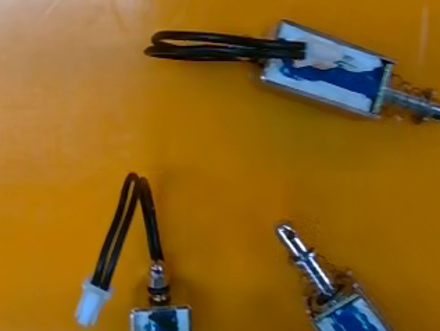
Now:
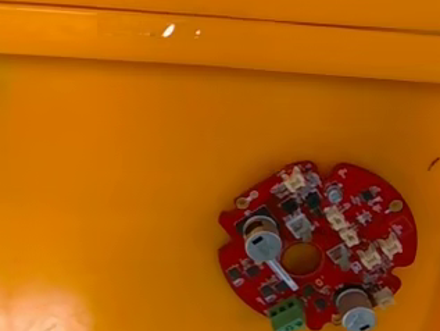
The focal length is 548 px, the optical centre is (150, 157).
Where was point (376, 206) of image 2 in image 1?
out of view
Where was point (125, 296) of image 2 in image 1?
out of view
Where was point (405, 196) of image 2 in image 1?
out of view
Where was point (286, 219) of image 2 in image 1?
out of view
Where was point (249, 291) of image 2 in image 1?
out of view
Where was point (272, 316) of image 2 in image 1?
out of view
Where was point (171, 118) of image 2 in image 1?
out of view
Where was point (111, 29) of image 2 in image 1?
out of view
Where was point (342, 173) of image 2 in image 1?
out of view
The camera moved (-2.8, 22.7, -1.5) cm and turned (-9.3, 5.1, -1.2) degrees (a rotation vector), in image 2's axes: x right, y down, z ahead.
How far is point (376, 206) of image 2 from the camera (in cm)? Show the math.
Match in image 1: out of view, so can't triangulate
Depth by eye ≈ 24.7 cm
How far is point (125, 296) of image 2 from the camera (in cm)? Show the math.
Match in image 1: out of view, so can't triangulate
Depth by eye ≈ 27.5 cm
